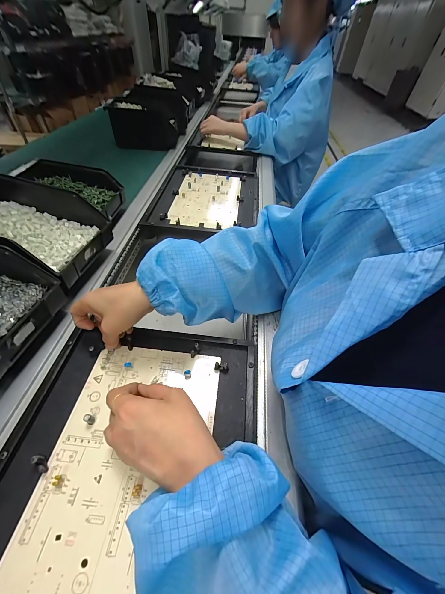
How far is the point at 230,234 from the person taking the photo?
0.344 meters

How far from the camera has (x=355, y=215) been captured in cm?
23.3

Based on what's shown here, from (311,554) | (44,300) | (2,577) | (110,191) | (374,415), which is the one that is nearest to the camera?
(374,415)

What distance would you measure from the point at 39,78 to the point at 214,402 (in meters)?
2.627

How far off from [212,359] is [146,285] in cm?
14.7

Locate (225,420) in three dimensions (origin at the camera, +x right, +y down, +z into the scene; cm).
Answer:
(0.4, 15.5, 30.1)

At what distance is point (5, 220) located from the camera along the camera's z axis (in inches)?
16.21

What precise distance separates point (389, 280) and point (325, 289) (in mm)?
82

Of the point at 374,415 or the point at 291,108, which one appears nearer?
the point at 374,415

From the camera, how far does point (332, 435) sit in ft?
0.586

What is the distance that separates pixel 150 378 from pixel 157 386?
66 millimetres

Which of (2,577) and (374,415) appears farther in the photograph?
(2,577)

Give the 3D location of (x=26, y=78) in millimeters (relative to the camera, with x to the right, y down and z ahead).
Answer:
(-1399, -1555, 1713)

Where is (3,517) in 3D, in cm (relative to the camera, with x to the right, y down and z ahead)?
(-20.8, 20.9, 22.8)

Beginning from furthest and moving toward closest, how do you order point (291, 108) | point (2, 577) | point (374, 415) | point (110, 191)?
point (291, 108)
point (110, 191)
point (2, 577)
point (374, 415)

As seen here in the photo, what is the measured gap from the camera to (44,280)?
0.338 m

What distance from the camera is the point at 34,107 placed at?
182.8 cm

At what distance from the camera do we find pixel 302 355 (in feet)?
0.702

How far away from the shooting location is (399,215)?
18.4cm

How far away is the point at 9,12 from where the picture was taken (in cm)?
148.0

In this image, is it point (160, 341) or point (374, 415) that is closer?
point (374, 415)

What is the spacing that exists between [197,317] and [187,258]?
84 mm

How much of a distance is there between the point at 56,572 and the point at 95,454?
0.288ft
